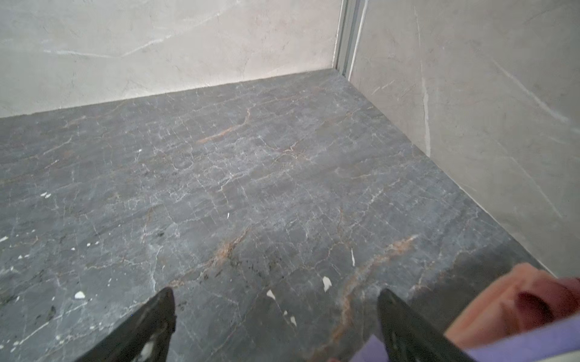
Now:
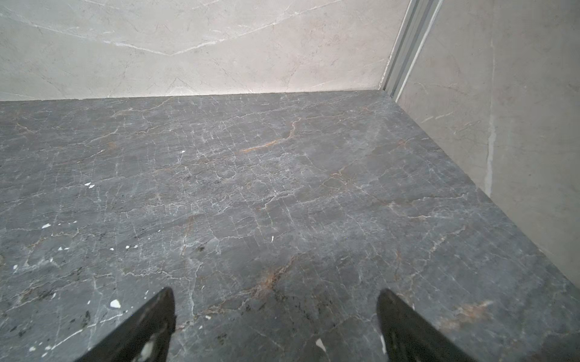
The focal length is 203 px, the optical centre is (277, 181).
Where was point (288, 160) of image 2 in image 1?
[243, 144]
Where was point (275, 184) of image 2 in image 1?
[231, 167]
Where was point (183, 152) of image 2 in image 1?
[140, 151]
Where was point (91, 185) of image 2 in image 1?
[48, 195]
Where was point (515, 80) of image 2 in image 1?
[435, 43]
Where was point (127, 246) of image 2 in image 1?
[88, 244]
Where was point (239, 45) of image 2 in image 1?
[186, 40]
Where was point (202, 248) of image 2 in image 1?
[162, 234]
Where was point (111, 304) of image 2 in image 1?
[76, 296]
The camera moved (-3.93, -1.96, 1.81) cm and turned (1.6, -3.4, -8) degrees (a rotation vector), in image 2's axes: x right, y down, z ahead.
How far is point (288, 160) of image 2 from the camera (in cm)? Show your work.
Same point in image 1: (243, 144)
Lens distortion: small
Without the rotation = (243, 144) rotated by (-1.6, 3.4, 8) degrees = (260, 147)
Disparity in x = 260 − 288 = -28 px
Pixels from centre = 260 − 277 = -17 px
Depth = (focal length × move right − pixels from centre × move ahead) ÷ disparity = (203 × (-3.93) − (-17) × 1.81) ÷ (-28) = (-797.79 − (-30.77)) ÷ (-28) = -767.02 ÷ (-28) = 27.4 cm
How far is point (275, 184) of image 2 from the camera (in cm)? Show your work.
Same point in image 1: (231, 167)
Lens distortion: small
Without the rotation = (231, 167) rotated by (-1.6, 3.4, 8) degrees = (246, 167)
Disparity in x = 246 − 275 = -29 px
Pixels from centre = 246 − 277 = -31 px
Depth = (focal length × move right − pixels from centre × move ahead) ÷ disparity = (203 × (-3.93) − (-31) × 1.81) ÷ (-29) = (-797.79 − (-56.11)) ÷ (-29) = -741.68 ÷ (-29) = 25.6 cm
